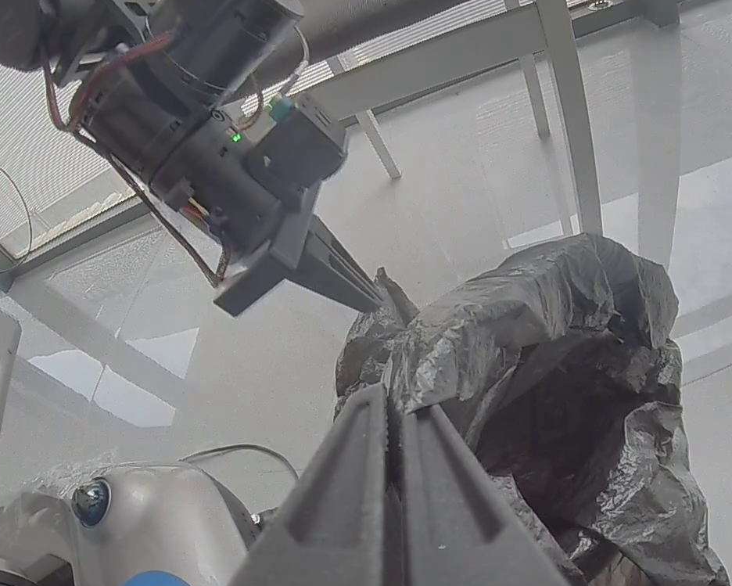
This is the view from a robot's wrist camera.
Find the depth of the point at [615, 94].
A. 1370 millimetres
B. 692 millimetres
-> B
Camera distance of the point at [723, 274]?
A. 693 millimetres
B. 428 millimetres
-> B
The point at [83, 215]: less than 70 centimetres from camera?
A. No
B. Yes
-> A
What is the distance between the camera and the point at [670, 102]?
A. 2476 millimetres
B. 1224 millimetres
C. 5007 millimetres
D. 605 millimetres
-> D
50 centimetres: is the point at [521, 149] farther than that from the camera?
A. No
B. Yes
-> B
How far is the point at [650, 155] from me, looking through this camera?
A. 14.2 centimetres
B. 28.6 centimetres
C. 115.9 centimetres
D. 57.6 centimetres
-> D
